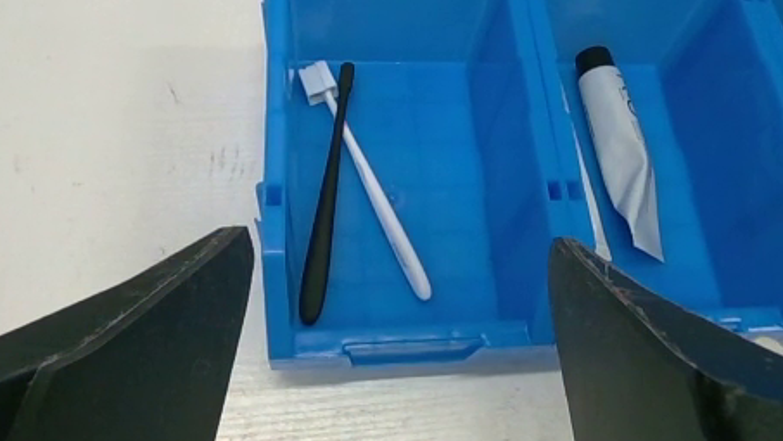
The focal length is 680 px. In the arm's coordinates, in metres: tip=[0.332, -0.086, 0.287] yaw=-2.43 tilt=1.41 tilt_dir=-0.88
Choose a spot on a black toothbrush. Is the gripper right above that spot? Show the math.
Black toothbrush: at (317, 262)
Going straight down, the gripper lands at: (348, 436)
Offset right in the image ≈ -0.025 m
Offset up in the image ≈ 0.095 m
Image right, in the arm's axes = (cos(yaw), sin(yaw)) = (cos(-2.43), sin(-2.43)) = (-0.757, -0.653)
Image up, in the arm's axes = (-sin(yaw), cos(yaw)) = (0.653, -0.757)
Move = offset right · image right + offset up · image up = -0.025 · (-0.757, -0.653) + 0.095 · (0.653, -0.757) = (0.081, -0.056) m
Target = tip + move = (0.332, -0.086) + (0.081, -0.056) = (0.413, -0.142) m
Distance to move = √(0.081² + (-0.056)²) = 0.098 m
Lined up (within 0.02 m)? 0.098 ≥ 0.02, so no
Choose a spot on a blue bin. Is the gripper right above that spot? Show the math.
Blue bin: at (448, 118)
Going straight down, the gripper lands at: (348, 436)
Offset right in the image ≈ 0.056 m
Offset up in the image ≈ 0.210 m
Image right, in the arm's axes = (cos(yaw), sin(yaw)) = (cos(-2.43), sin(-2.43)) = (-0.757, -0.653)
Image up, in the arm's axes = (-sin(yaw), cos(yaw)) = (0.653, -0.757)
Move = offset right · image right + offset up · image up = 0.056 · (-0.757, -0.653) + 0.210 · (0.653, -0.757) = (0.095, -0.196) m
Target = tip + move = (0.332, -0.086) + (0.095, -0.196) = (0.427, -0.282) m
Distance to move = √(0.095² + (-0.196)²) = 0.218 m
Lined up (within 0.02 m)? 0.218 ≥ 0.02, so no
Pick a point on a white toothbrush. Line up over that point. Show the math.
White toothbrush: at (317, 80)
Going straight down, the gripper lands at: (348, 436)
Offset right in the image ≈ -0.036 m
Offset up in the image ≈ 0.223 m
Image right, in the arm's axes = (cos(yaw), sin(yaw)) = (cos(-2.43), sin(-2.43)) = (-0.757, -0.653)
Image up, in the arm's axes = (-sin(yaw), cos(yaw)) = (0.653, -0.757)
Move = offset right · image right + offset up · image up = -0.036 · (-0.757, -0.653) + 0.223 · (0.653, -0.757) = (0.173, -0.145) m
Target = tip + move = (0.332, -0.086) + (0.173, -0.145) = (0.505, -0.231) m
Distance to move = √(0.173² + (-0.145)²) = 0.226 m
Lined up before the move (within 0.02 m)? 0.226 ≥ 0.02, so no
